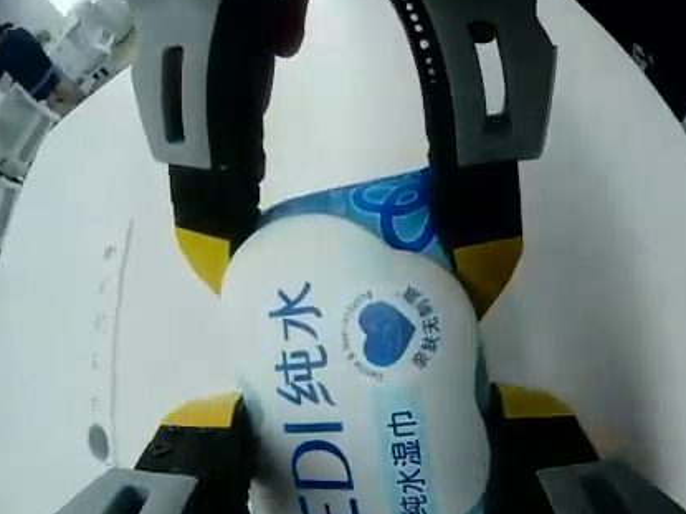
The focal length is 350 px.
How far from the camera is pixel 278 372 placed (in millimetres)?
96

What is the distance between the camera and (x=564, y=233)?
7.56 inches

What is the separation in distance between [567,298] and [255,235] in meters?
0.180

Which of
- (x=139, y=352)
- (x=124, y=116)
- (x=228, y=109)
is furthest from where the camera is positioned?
(x=124, y=116)

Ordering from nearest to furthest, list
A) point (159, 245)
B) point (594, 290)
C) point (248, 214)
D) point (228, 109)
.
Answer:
point (228, 109) → point (248, 214) → point (594, 290) → point (159, 245)

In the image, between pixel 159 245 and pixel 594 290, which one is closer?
pixel 594 290

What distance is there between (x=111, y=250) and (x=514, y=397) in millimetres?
395

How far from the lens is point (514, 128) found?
6.8cm

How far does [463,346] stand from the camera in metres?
0.089

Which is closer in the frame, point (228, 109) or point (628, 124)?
point (228, 109)

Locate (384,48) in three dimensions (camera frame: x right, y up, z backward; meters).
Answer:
(0.040, 0.208, -0.306)

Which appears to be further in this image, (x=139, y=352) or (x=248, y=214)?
(x=139, y=352)

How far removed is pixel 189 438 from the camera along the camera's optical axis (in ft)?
0.248

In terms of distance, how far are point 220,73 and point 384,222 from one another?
0.065 meters

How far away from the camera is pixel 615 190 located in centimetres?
18.7

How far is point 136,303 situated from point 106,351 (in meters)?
0.065

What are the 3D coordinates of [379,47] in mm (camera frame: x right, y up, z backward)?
(35, 212, -309)

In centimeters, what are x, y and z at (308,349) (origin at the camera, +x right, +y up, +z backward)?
(-1.0, -2.6, -9.5)

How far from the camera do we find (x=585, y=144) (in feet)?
0.673

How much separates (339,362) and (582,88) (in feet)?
0.966

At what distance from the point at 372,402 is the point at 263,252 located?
2.16 inches

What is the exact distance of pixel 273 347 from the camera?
0.098m

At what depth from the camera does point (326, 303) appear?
97 millimetres
